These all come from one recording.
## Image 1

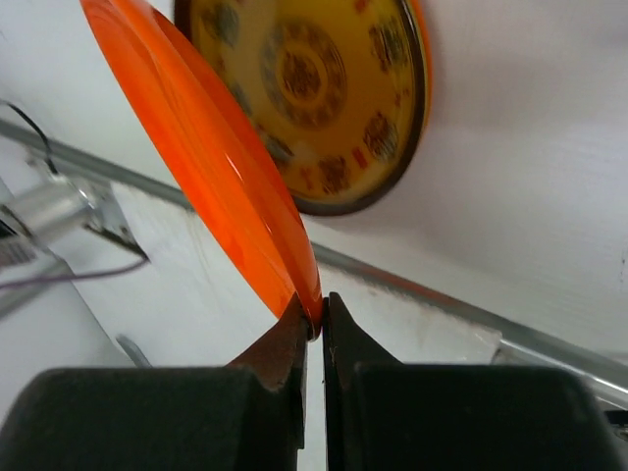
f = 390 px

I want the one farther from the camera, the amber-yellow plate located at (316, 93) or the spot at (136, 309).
the spot at (136, 309)

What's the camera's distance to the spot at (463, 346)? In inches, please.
about 9.8 in

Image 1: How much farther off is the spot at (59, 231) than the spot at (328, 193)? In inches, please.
about 9.2 in

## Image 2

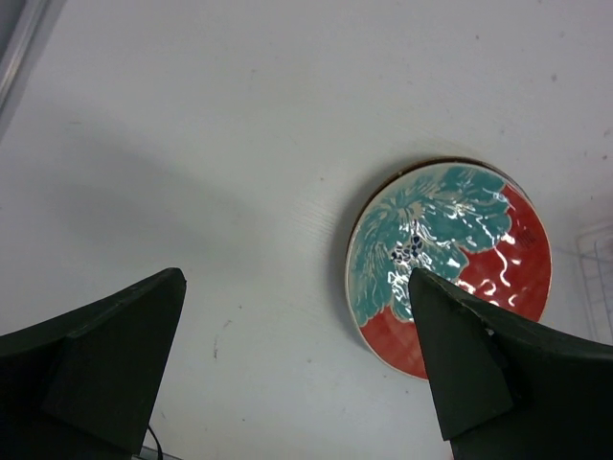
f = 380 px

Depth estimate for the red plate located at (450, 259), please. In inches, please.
about 14.8 in

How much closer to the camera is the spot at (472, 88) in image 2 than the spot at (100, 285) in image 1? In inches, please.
12.4 in

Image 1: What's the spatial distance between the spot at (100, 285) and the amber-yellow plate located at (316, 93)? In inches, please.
about 26.2 in

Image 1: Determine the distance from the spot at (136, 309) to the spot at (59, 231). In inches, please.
about 9.8 in

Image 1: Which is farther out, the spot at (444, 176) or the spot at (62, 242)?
the spot at (62, 242)

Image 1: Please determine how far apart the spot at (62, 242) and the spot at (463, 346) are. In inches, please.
about 28.0 in

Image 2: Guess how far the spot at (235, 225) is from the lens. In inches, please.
about 14.6 in

